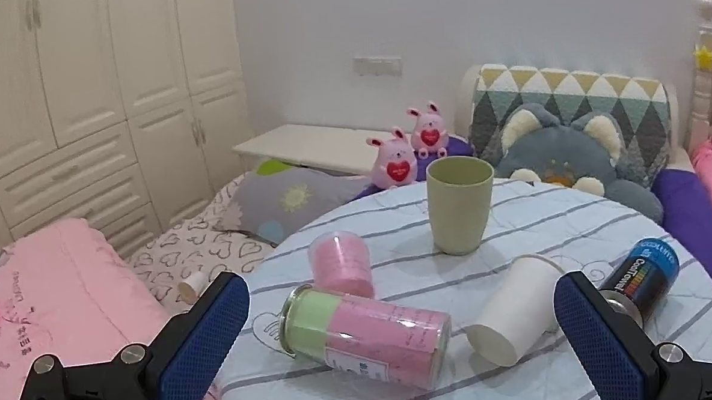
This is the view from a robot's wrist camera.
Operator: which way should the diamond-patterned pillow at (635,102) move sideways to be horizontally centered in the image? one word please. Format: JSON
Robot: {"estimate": "left"}
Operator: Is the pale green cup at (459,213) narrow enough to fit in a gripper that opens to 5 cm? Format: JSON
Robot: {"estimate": false}
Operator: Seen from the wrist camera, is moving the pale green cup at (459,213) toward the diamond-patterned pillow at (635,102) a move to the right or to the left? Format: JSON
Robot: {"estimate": "right"}
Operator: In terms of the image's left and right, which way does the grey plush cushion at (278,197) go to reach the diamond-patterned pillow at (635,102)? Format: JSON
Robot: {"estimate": "right"}
